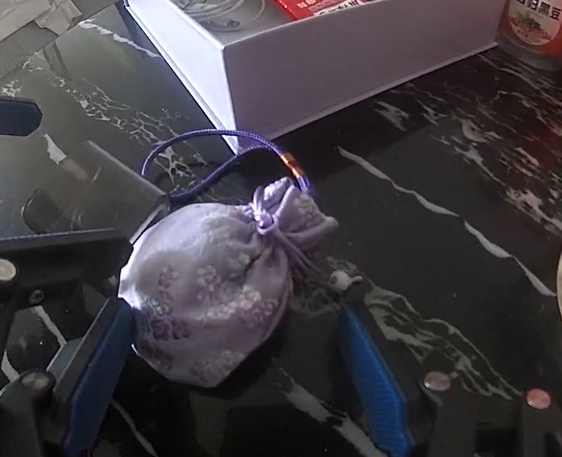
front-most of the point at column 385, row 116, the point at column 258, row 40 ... The point at column 258, row 40.
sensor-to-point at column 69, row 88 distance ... 227 mm.
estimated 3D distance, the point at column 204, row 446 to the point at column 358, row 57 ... 188 mm.
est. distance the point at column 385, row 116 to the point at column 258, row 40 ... 90 mm.
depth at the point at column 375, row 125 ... 196 mm.
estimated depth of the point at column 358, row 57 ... 177 mm.
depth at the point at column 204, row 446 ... 119 mm.
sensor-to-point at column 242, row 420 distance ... 124 mm.
